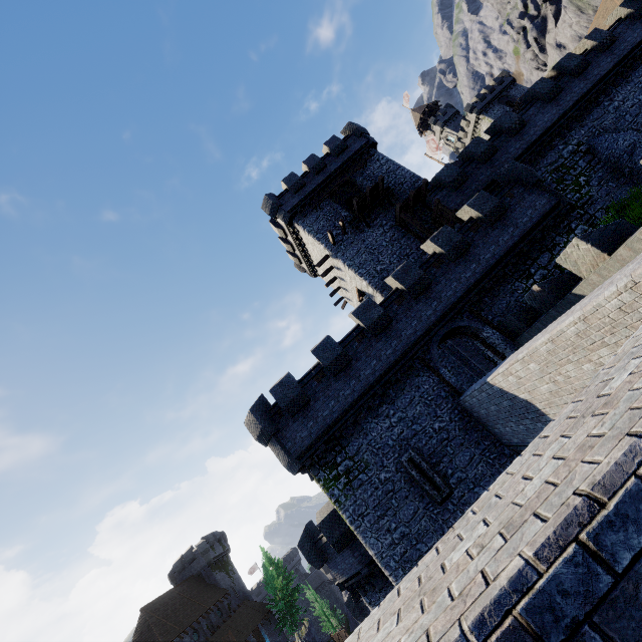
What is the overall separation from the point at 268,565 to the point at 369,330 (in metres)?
58.6

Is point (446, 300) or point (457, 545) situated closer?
point (457, 545)

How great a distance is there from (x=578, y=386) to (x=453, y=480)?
9981 millimetres

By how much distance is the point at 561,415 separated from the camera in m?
1.85

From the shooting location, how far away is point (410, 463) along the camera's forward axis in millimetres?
14914

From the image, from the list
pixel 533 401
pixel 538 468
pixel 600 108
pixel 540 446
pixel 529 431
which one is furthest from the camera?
pixel 600 108

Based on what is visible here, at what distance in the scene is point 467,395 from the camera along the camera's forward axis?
13.1 m

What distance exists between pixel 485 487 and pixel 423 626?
15.9m

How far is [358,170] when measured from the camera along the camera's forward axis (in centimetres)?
2669

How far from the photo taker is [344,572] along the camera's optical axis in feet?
60.5

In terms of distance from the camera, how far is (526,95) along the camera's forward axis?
24.0 m

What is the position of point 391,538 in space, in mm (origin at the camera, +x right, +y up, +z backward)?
(3136, -9630, -14234)

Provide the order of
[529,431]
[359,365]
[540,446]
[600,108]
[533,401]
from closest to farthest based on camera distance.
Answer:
1. [540,446]
2. [533,401]
3. [529,431]
4. [359,365]
5. [600,108]

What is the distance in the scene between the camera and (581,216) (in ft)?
66.6

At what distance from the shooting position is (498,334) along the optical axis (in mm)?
16047

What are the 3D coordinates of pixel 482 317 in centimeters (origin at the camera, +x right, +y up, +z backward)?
(829, 18, -1653)

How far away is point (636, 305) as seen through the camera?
4.10 metres

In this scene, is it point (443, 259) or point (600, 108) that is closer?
point (443, 259)

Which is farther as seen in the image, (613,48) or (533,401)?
(613,48)

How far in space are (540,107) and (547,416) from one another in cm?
2520

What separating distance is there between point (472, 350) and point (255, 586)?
7875cm

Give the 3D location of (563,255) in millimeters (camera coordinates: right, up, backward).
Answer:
(7494, 2032, -9930)

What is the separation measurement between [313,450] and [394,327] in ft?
24.7
